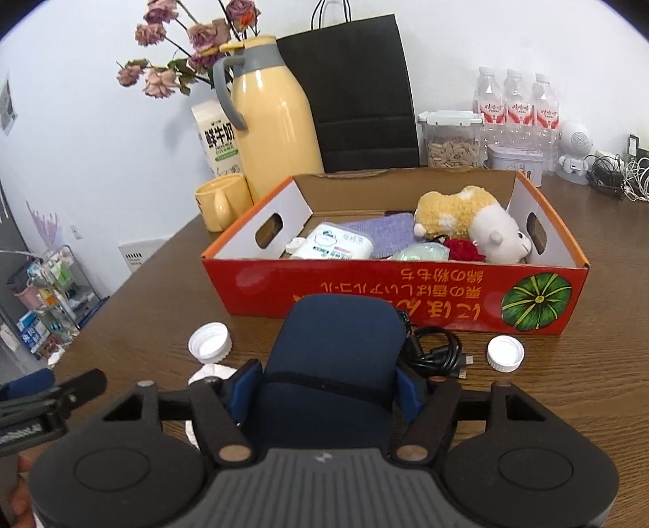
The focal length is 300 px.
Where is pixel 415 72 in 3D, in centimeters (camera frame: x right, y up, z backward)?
(18.9, 46.0, -48.6)

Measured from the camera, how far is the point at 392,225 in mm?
379

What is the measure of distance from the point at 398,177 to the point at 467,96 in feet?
1.122

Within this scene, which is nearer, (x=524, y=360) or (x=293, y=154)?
(x=524, y=360)

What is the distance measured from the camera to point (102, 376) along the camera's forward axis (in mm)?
162

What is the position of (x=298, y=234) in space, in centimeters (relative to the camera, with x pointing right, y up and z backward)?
(-3.7, 8.3, -41.9)

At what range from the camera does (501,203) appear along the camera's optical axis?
0.351m

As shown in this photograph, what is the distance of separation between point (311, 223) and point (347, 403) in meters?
0.359

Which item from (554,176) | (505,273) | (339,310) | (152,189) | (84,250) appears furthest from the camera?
(84,250)

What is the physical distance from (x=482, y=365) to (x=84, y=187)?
1505 mm

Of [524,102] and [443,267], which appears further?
[524,102]

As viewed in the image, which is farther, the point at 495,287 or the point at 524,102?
the point at 524,102

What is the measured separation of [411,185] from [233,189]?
285 mm

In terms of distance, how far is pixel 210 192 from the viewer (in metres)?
0.452

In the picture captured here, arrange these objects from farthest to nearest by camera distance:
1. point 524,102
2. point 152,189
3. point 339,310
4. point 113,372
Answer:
1. point 152,189
2. point 524,102
3. point 113,372
4. point 339,310

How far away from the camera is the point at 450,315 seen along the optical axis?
0.221 m

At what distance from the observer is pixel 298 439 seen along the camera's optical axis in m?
0.103

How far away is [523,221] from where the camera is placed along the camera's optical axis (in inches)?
11.74

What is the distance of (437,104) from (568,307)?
53.7 cm

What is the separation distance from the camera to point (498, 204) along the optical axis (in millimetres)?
287

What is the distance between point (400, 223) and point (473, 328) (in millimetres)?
196

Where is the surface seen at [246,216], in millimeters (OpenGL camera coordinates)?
(-90, 87, -330)

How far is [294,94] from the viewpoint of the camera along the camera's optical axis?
0.406 m
